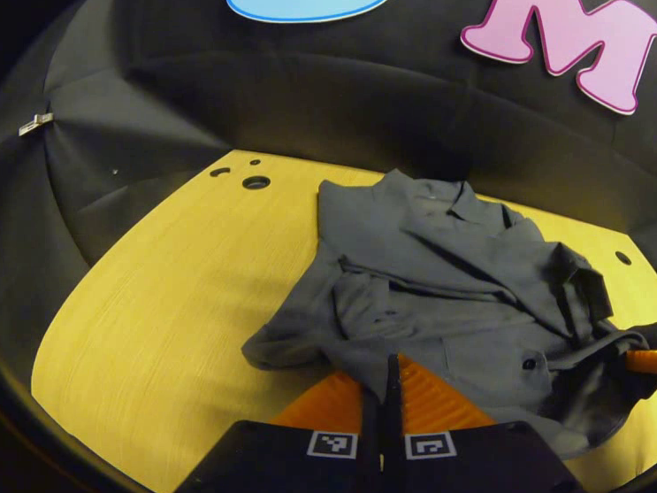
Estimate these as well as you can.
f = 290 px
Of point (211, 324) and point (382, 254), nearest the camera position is point (211, 324).
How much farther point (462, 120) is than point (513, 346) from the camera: 142 mm.
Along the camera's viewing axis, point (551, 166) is 393 mm out.
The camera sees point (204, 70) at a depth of 406 mm.
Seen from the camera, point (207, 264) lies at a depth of 349 mm.
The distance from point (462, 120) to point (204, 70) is 493 mm.
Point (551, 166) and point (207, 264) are 610 mm apart.
